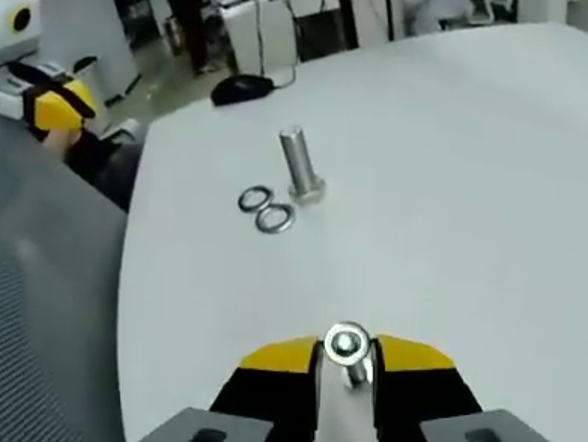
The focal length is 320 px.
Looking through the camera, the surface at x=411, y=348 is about 3.7 in away.
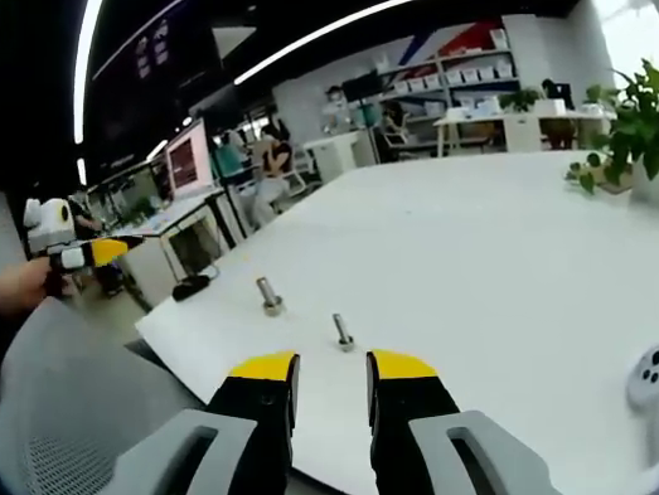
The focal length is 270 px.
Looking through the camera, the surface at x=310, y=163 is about 154.1 in away.
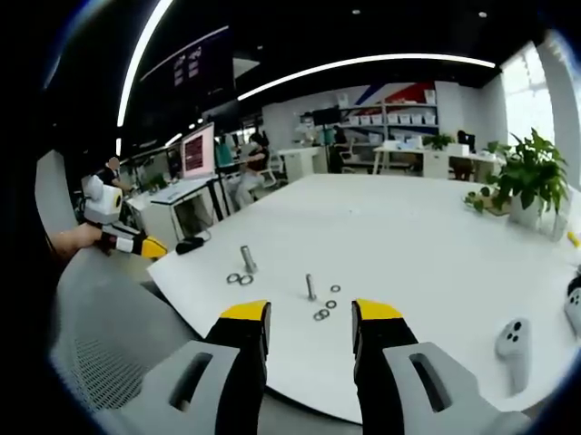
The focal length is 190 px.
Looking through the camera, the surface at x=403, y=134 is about 176.9 in away.
